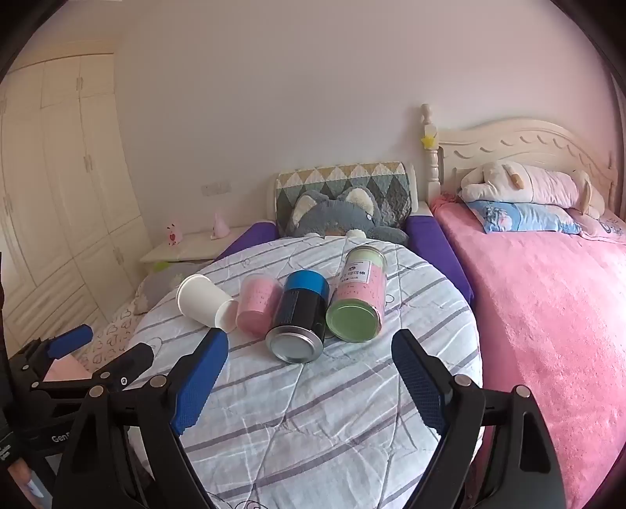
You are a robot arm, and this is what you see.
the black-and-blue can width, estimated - 6 centimeters
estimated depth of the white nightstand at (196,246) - 144 centimeters
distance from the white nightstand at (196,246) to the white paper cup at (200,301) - 126 centimeters
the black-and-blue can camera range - 24 centimeters
